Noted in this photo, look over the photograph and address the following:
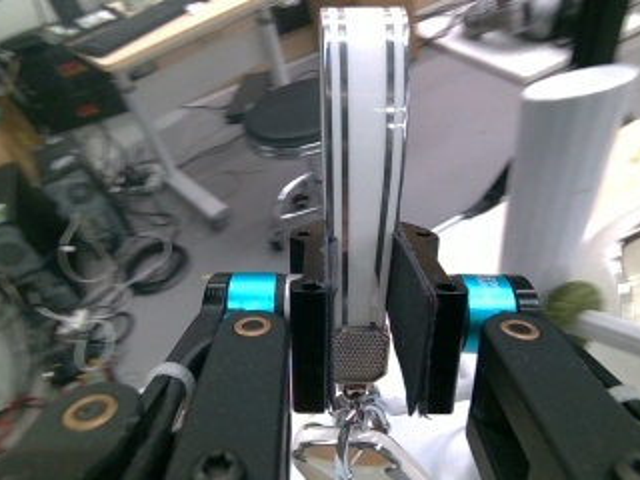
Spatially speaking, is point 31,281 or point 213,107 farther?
point 213,107

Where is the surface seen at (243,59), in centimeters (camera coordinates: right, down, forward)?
(-30.2, -70.8, 169.3)

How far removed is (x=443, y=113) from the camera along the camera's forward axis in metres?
1.70

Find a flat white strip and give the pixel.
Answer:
(365,151)

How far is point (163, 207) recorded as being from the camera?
162.0cm

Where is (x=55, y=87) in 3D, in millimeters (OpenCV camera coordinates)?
(-1365, -788, 2212)

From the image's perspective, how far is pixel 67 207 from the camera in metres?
1.34

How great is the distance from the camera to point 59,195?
131.2 cm

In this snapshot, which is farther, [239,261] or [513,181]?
[239,261]

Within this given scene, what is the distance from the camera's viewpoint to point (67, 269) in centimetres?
132.7

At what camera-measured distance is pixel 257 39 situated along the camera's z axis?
1.68 m

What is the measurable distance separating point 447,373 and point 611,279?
195 mm

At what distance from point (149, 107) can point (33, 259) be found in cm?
66.4

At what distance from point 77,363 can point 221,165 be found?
90.2cm

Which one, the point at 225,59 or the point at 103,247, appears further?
the point at 225,59

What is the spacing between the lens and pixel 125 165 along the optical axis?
71.32 inches

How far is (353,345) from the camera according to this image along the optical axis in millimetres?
112

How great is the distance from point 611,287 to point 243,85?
2217 millimetres
